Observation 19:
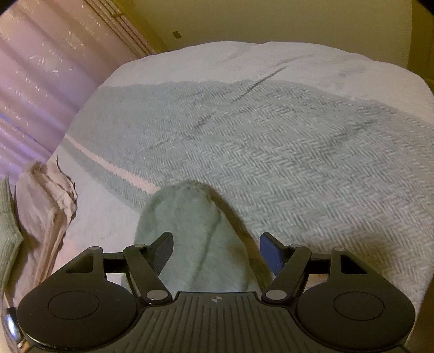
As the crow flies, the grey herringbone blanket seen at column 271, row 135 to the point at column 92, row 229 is 0.414 m.
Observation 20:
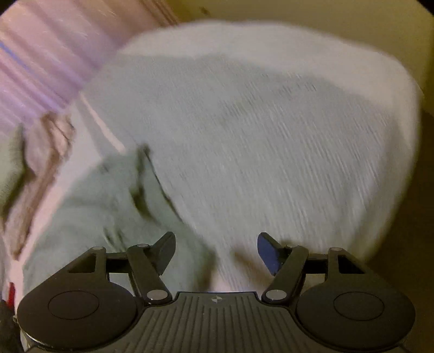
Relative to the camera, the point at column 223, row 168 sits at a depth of 0.290 m.
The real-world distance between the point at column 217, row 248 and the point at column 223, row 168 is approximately 0.114 m.
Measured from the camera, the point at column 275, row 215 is 0.225 m away.
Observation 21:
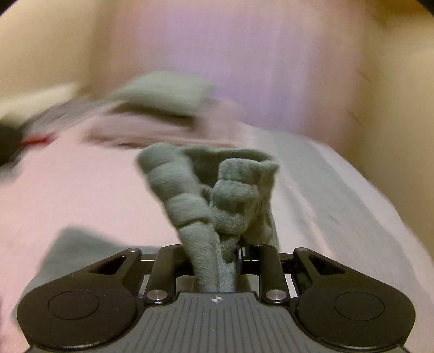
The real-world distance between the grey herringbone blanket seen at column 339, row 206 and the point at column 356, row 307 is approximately 0.615 m.
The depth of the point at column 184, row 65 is 1.421 m.
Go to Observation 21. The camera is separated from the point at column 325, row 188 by 0.647 m.
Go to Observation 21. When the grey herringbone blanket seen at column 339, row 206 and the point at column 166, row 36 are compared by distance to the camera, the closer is the grey herringbone blanket seen at column 339, row 206.
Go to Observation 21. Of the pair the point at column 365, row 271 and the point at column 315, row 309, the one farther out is the point at column 365, row 271.
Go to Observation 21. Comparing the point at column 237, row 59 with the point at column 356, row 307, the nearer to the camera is the point at column 356, row 307.
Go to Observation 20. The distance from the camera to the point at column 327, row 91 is 0.244 m.
